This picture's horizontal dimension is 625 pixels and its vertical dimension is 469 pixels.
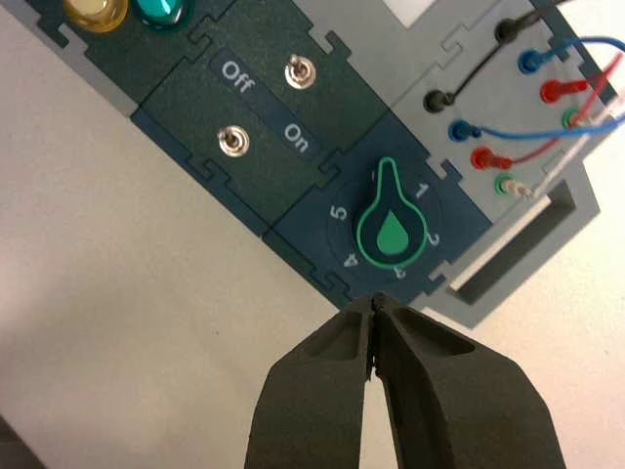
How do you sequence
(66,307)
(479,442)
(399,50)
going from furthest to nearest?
(66,307)
(399,50)
(479,442)

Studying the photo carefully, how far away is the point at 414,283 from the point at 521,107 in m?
0.126

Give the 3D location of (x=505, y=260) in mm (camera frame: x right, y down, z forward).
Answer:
(129, 17, 266)

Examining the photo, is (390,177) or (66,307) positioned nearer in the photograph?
(390,177)

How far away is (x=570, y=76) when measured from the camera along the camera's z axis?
23.5 cm

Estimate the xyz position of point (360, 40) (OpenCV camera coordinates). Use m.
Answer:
(0.027, -0.108, 0.230)

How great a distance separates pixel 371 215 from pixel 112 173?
0.214 m

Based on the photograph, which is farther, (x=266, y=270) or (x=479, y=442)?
(x=266, y=270)

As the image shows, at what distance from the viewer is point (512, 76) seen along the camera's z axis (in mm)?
235

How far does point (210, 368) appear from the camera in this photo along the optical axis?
1.229ft

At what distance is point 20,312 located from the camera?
1.181 ft

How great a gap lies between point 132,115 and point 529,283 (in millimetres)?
338

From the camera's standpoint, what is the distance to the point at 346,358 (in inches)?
3.44

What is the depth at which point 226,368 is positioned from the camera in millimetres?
375

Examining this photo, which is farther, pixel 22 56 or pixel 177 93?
pixel 22 56

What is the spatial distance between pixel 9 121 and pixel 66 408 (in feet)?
0.807

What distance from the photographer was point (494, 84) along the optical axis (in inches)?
9.28

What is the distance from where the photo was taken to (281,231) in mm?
255

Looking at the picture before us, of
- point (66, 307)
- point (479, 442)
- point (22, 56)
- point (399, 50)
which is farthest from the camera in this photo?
point (66, 307)

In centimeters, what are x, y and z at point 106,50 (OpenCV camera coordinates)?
(-10.9, -9.8, 23.0)

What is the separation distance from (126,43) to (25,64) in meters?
0.136

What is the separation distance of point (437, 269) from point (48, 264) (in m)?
0.306

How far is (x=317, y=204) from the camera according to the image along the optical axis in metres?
0.251
